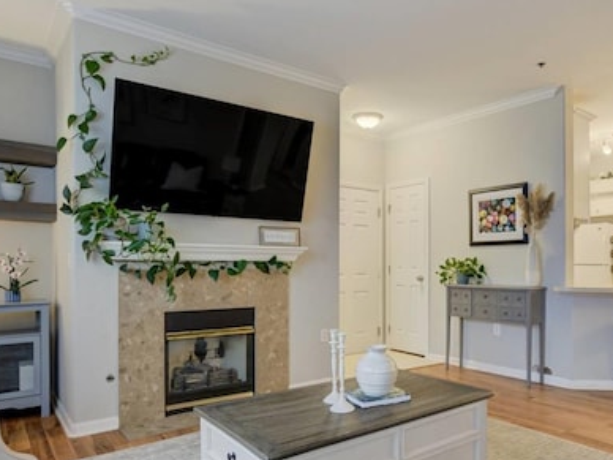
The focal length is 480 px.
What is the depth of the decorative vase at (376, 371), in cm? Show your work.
Endpoints: (377, 344), (376, 398)
Real size ≈ 23.8 cm
Size in the image = √((377 - 376)² + (398 - 344)²) = 54 px
Distance = focal length · real size / size in the image = 480 · 23.8 / 54 = 211.6 cm
